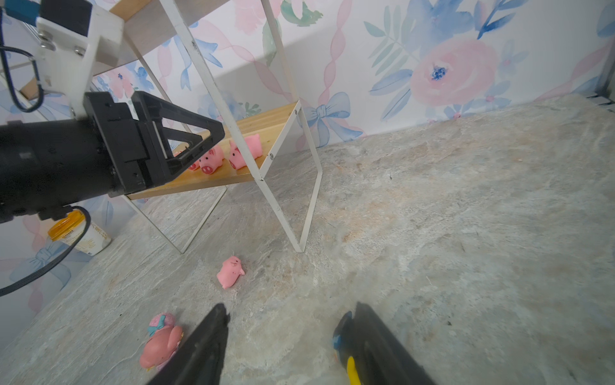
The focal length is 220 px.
Query: Is the surface at (239, 32) farther from the camera than the loose pig at (230, 271), or is it the other way around? Reply in plain English.
Result: The surface at (239, 32), by depth.
Query: Would the surface at (280, 185) be more than 240 millimetres from the camera in this shot? (yes/no)
Result: Yes
Query: How far is the surface at (522, 293) from where the picture was taken? (Unit: millimeters) Roughly is fine. Reply in plain English.
Result: It's roughly 218 millimetres from the lens.
Query: Is the surface at (254, 372) nearer the camera than the surface at (543, 31) is? (yes/no)
Result: Yes
Query: does the camera sit more than 300 millimetres from the surface at (260, 211)
(yes/no)
Result: Yes
